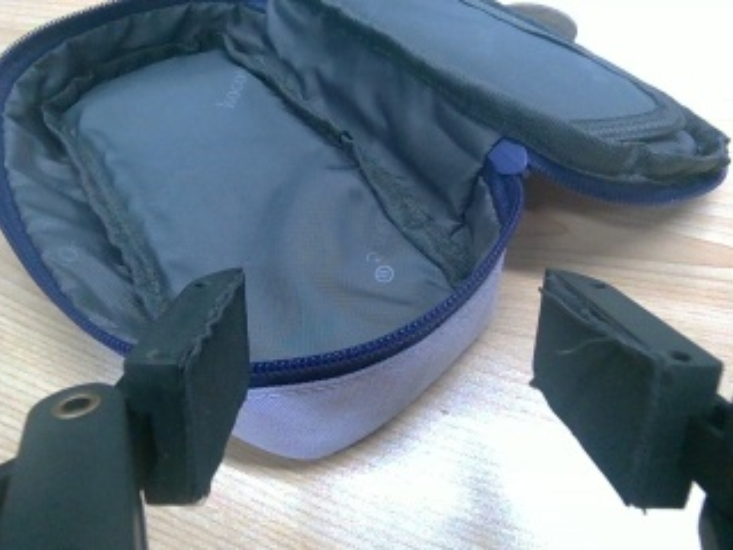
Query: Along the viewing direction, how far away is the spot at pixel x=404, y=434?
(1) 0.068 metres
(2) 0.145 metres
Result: 2
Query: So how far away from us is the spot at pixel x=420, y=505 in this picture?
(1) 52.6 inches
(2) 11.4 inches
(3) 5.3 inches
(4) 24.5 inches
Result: 3
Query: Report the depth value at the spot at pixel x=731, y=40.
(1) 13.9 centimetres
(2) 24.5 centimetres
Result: 2
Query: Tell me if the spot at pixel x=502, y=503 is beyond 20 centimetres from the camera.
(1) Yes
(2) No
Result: 2
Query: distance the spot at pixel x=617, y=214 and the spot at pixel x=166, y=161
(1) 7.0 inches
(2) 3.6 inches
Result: 1
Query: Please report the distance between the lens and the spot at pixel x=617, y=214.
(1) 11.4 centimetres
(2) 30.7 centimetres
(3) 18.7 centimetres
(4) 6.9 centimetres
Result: 3
